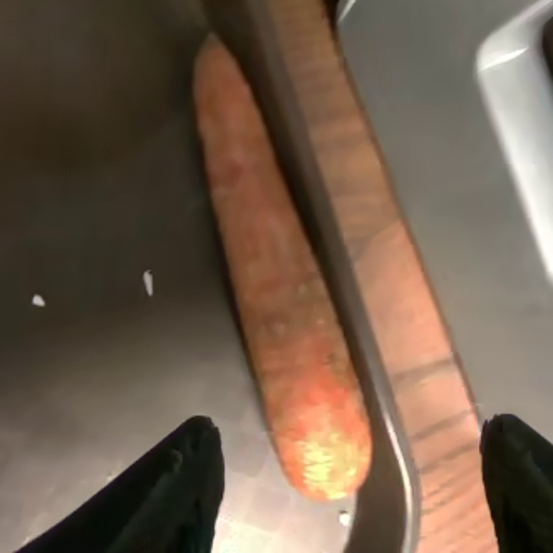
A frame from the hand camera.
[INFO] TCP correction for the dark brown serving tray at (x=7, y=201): 3.5 in to the left, 0.9 in up
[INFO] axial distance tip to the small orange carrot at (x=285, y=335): 1.8 in
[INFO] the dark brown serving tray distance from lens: 5.5 in
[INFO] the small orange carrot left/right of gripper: Left
